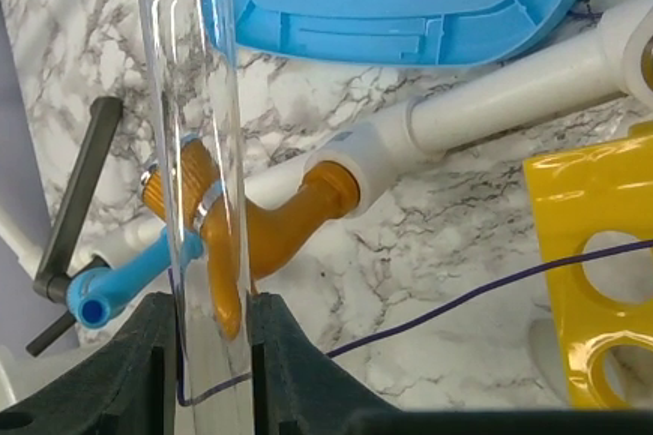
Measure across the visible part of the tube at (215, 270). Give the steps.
Real size ≈ 1.6 cm
Opposite edges: (173, 275), (247, 267)
Apparent size = sqrt((247 - 173)^2 + (275 - 267)^2) = 74 px
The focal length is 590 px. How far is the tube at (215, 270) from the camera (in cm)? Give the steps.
Depth = focal length * real size / apparent size = 590 * 1.6 / 74 = 12.8 cm
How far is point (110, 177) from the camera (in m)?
0.61
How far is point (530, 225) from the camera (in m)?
0.27
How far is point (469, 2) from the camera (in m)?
0.26
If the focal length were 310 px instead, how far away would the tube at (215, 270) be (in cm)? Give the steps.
Depth = focal length * real size / apparent size = 310 * 1.6 / 74 = 6.7 cm
